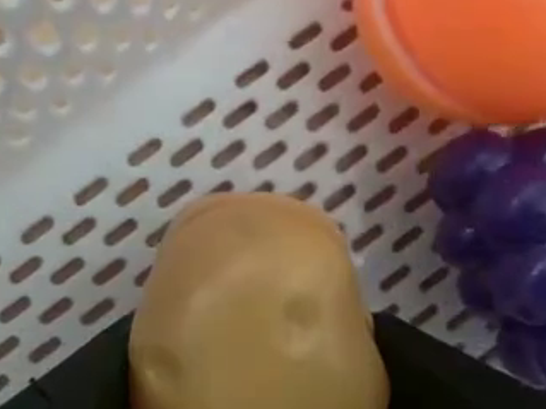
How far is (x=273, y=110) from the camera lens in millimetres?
119

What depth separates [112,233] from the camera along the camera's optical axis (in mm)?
113

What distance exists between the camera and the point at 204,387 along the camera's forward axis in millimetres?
78

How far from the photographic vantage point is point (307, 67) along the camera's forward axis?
4.77 inches

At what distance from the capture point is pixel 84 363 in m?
0.08

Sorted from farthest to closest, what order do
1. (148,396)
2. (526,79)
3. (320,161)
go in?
(320,161)
(526,79)
(148,396)

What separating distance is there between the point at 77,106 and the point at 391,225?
0.07 meters

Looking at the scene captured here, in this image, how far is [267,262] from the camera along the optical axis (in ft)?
0.27

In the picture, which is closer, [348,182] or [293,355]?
[293,355]

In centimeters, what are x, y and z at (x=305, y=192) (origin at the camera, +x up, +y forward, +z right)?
(0.2, 12.1, 0.7)

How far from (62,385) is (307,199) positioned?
67 mm

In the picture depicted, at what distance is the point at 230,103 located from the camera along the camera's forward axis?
4.62 inches

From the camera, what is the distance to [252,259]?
83mm

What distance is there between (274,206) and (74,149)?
0.05 meters

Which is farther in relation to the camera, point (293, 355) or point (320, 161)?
point (320, 161)

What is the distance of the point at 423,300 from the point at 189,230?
0.196 ft

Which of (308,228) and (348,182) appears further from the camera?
(348,182)

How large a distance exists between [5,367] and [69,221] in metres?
0.03

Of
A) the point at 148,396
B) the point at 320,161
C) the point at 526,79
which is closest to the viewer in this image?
the point at 148,396

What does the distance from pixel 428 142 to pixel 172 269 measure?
0.219ft

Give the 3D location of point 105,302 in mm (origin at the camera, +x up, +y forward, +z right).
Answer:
(-20, 112, -35)

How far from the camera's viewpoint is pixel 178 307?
80 millimetres

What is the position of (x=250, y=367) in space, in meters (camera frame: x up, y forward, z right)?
(-0.024, 0.079, -0.003)
